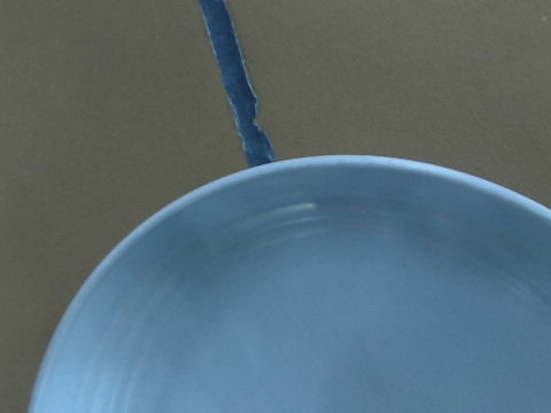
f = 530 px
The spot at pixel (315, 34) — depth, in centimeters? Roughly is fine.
~17 centimeters
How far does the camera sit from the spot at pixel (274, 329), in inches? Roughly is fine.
~7 inches
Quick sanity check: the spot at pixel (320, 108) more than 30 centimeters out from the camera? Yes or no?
No
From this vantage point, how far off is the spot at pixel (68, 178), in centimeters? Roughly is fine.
~20 centimeters
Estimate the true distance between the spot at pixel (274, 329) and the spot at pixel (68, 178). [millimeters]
~95 millimeters
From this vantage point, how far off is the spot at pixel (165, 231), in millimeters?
~158 millimeters
